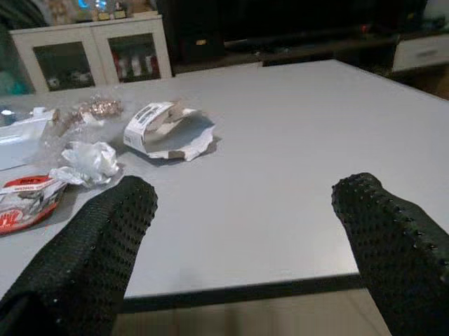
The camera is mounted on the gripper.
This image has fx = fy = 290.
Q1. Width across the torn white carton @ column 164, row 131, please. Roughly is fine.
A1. About 62 mm.

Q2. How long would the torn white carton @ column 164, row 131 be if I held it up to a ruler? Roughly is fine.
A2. About 96 mm.

